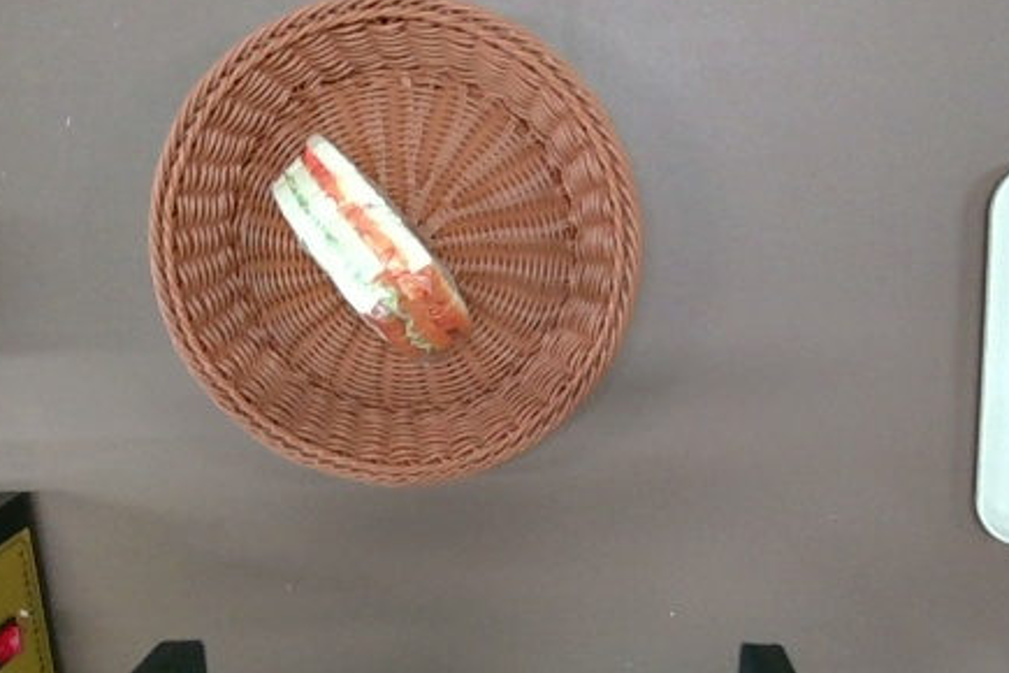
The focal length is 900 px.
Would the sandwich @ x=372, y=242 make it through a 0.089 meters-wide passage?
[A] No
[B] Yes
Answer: [B]
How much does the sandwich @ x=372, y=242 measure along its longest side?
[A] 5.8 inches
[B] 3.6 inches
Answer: [A]
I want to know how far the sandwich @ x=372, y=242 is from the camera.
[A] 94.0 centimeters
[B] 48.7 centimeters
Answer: [B]
